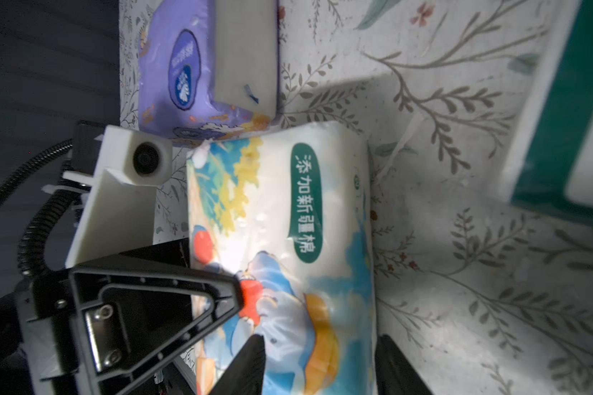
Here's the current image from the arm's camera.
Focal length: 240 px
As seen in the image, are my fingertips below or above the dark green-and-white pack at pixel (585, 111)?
Below

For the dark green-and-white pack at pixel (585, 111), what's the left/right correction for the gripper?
5.6cm to the right

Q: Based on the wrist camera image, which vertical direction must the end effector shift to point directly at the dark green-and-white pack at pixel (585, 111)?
Up

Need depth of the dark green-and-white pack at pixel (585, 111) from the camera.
5.1cm

